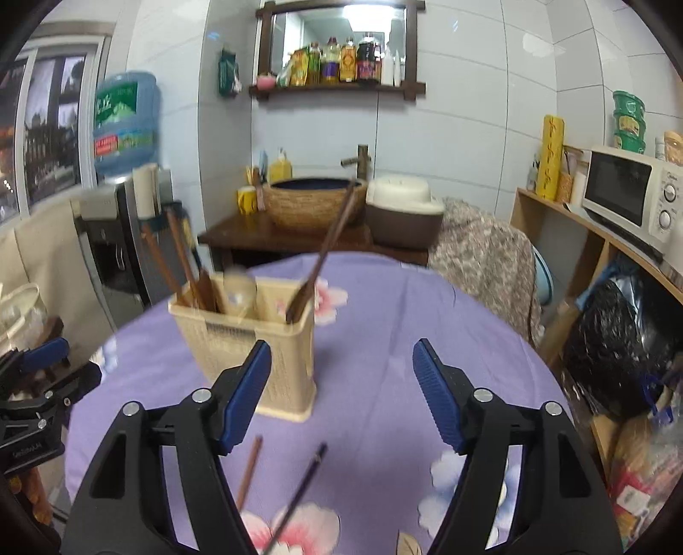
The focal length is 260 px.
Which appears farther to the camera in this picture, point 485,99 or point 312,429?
point 485,99

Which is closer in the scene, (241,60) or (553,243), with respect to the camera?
(241,60)

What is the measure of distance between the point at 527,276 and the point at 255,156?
1.25 metres

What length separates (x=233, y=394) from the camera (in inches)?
2.87

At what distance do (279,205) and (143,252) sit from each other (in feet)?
1.75

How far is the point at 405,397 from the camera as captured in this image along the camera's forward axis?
0.31 metres

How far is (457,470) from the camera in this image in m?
0.21

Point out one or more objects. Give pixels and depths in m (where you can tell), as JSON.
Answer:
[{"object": "holder", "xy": [252, 342]}, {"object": "tabletop", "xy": [384, 342], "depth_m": 0.405}]

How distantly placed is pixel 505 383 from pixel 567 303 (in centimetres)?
79.0

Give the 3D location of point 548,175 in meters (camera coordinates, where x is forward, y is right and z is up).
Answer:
(0.750, 0.822, 0.400)

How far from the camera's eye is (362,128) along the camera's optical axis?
100.7cm

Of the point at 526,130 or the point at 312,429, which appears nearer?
the point at 312,429

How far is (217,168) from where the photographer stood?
0.90 m

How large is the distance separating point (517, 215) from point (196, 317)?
4.300 ft

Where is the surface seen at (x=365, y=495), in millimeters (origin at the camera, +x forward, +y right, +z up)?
(198, 23, -224)

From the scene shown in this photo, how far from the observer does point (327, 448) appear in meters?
0.25

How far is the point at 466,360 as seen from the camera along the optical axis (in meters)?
0.36

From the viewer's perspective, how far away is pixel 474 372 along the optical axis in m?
0.34
